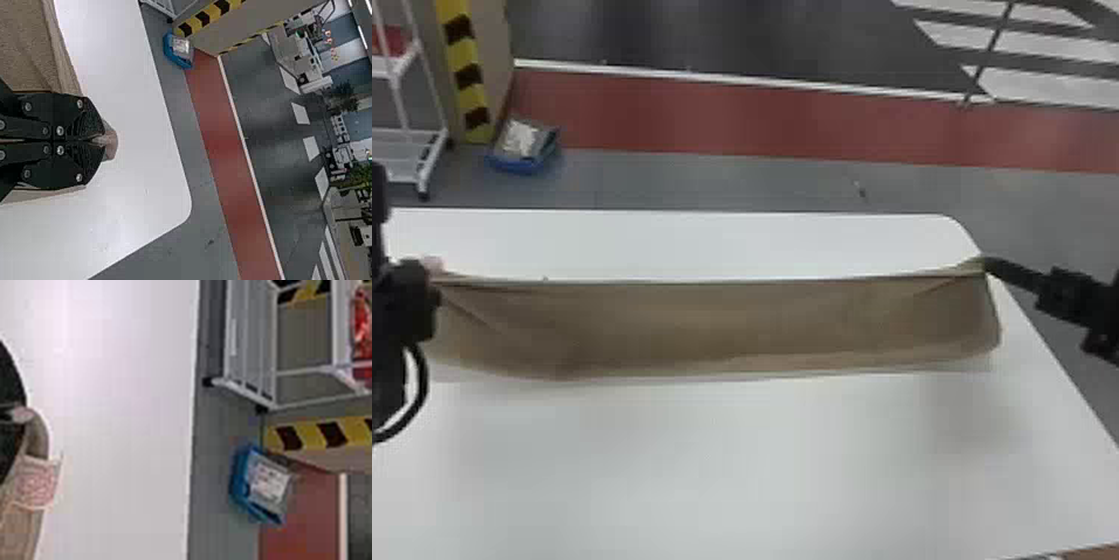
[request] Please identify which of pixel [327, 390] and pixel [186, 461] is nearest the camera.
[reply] pixel [186, 461]
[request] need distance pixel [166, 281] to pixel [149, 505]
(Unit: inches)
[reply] 8.2 in
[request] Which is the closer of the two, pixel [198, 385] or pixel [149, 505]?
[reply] pixel [149, 505]
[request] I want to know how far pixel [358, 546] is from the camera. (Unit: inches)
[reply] 118.1 in
